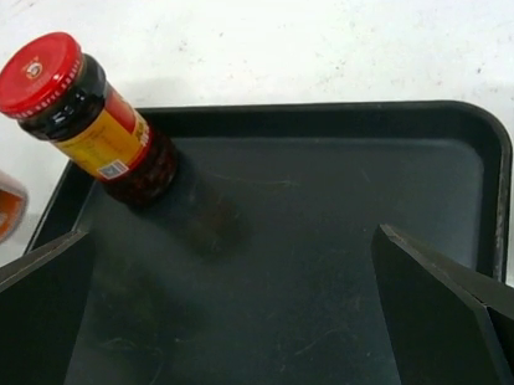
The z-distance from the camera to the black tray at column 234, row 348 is 30.4 cm.
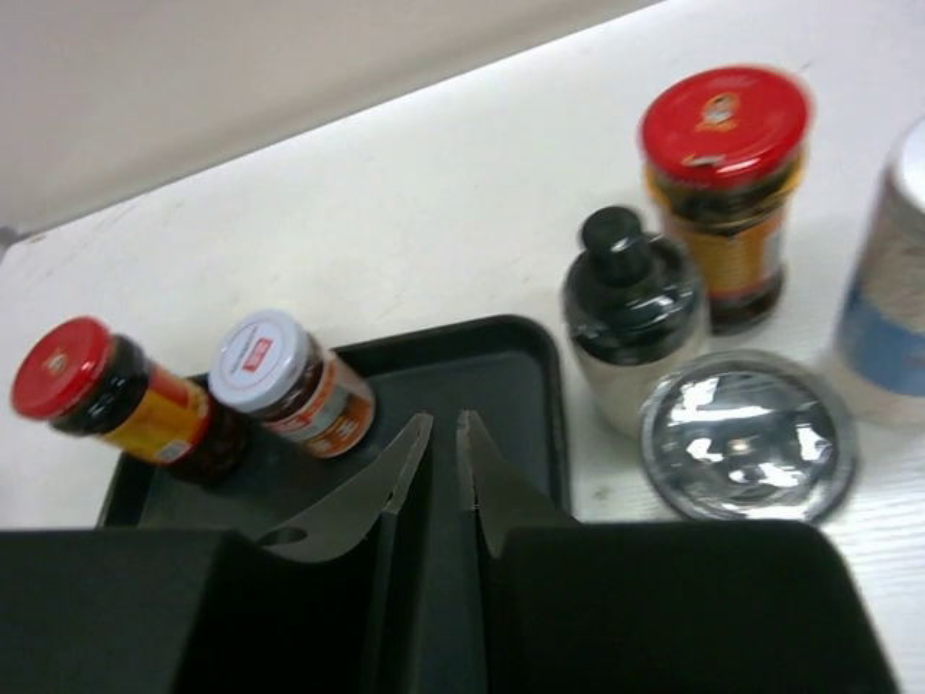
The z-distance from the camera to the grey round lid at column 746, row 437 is 17.4 cm.
